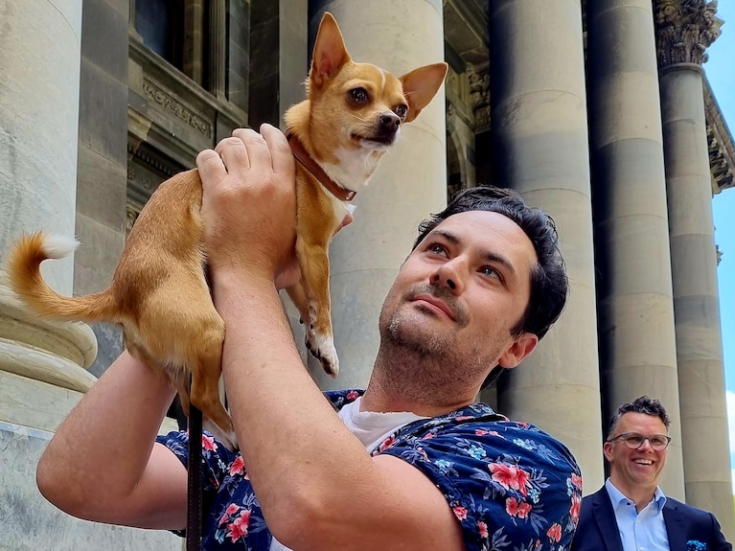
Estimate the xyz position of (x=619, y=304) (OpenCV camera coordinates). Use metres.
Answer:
(4.75, 0.54, 18.02)

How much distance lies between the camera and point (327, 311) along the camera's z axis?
269 cm

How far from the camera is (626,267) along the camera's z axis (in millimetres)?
17896

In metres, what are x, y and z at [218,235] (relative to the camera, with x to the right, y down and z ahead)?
(-0.36, -0.10, 2.29)

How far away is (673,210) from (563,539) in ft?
70.3

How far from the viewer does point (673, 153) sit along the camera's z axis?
897 inches

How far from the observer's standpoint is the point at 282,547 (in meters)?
2.28

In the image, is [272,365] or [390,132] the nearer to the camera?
[272,365]

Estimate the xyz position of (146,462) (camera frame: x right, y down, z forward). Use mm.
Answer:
(-579, 488, 2486)

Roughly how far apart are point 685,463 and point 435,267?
786 inches

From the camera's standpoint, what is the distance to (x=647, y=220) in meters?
17.8

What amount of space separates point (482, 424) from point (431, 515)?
0.47 m

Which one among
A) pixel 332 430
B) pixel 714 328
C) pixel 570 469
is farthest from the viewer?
pixel 714 328

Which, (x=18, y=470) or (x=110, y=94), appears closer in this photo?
(x=18, y=470)

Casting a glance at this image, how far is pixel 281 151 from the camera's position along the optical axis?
2.52m

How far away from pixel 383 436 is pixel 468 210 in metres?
0.77

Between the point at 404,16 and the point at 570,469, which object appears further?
the point at 404,16

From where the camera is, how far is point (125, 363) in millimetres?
2474

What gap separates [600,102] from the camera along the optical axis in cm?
1828

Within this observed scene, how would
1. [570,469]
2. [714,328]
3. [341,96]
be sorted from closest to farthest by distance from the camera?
[570,469] < [341,96] < [714,328]

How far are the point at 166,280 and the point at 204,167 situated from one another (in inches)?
12.6

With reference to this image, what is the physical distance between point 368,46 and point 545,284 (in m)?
6.26

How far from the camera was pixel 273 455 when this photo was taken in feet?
6.22
